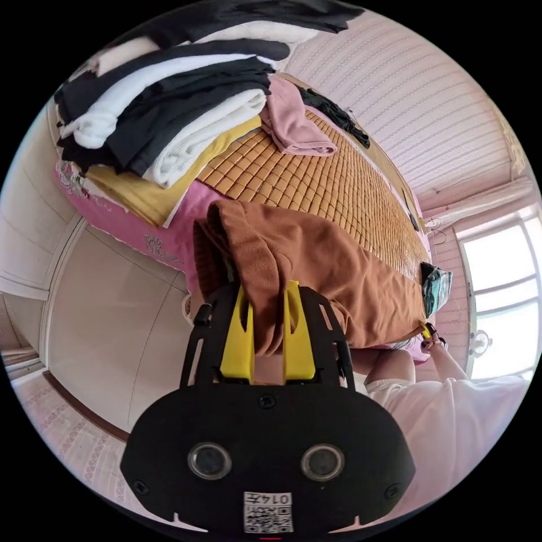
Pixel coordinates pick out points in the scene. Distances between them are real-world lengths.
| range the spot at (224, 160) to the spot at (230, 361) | 372mm |
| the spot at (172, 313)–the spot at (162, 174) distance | 667mm |
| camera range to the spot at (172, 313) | 636mm |
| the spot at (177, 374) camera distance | 581mm |
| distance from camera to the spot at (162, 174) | 135mm |
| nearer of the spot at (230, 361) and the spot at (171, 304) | the spot at (230, 361) |
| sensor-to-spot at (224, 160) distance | 282mm |
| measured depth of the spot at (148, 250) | 371mm |
